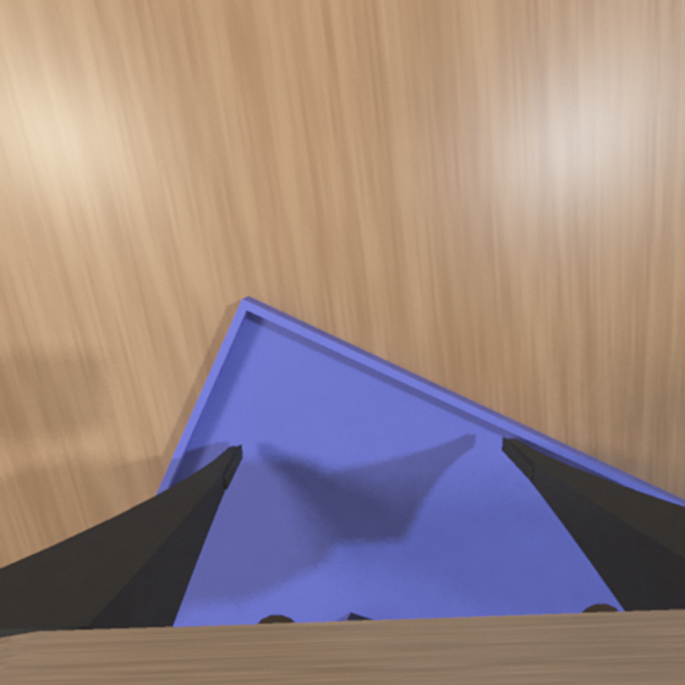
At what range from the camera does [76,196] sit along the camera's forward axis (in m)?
0.119

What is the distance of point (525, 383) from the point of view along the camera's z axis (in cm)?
13.6

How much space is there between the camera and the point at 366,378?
0.427 ft

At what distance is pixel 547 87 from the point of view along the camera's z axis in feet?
0.389

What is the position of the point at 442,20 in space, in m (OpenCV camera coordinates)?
(0.028, -0.089, 0.114)

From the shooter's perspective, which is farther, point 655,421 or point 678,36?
point 655,421

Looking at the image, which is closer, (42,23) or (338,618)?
(42,23)

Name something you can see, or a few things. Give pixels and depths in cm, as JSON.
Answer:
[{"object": "tray", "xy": [370, 492], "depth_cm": 13.8}]

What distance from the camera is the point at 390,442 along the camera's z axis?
0.135m

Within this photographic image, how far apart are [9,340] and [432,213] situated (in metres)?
0.134

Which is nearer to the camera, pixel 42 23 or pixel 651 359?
pixel 42 23

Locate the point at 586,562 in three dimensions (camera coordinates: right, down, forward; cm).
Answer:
(8.7, 7.8, 14.8)

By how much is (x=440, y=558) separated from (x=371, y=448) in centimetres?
4.9

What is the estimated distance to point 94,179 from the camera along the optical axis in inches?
4.65

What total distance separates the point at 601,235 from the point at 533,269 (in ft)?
0.075

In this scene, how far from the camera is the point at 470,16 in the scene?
0.374 ft

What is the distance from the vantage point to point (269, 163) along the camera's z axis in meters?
0.119

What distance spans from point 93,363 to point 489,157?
0.136 metres
